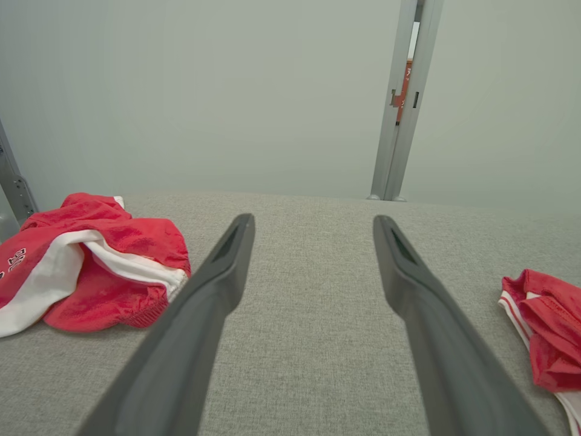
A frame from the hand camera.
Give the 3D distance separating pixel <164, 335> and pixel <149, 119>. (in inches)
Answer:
30.5 in
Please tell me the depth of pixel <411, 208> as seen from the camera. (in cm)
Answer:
43.7 cm
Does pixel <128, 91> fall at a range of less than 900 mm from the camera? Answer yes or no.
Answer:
yes
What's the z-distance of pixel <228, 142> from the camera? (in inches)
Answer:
28.7 in
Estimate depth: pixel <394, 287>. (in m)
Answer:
0.082 m
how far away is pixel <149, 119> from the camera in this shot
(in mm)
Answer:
718 mm
